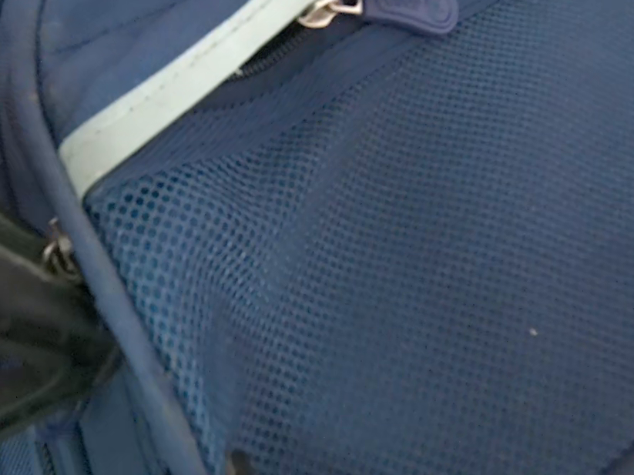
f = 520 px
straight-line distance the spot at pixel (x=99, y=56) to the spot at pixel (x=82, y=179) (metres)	0.024
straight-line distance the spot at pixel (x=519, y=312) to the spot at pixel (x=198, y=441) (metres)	0.075
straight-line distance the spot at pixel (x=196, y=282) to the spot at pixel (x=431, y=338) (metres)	0.052
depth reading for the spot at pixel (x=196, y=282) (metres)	0.090
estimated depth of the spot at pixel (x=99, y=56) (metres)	0.086
